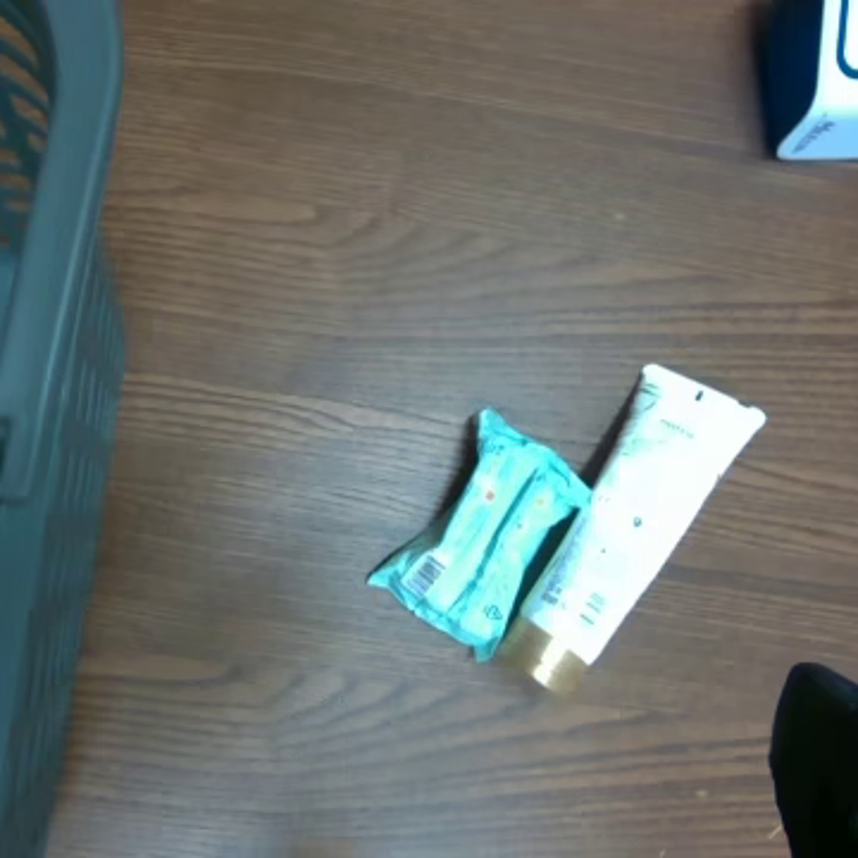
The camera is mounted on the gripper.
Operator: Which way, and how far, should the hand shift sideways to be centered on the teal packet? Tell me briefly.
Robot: I'd say 2.1 inches to the right.
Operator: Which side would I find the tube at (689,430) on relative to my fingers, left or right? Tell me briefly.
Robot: It's right for the tube at (689,430).
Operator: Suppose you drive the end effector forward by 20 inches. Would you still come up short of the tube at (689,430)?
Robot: No
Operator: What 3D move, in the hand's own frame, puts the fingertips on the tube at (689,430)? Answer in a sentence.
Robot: Shift 7.8 inches to the right, 5.1 inches down and 13.5 inches forward.
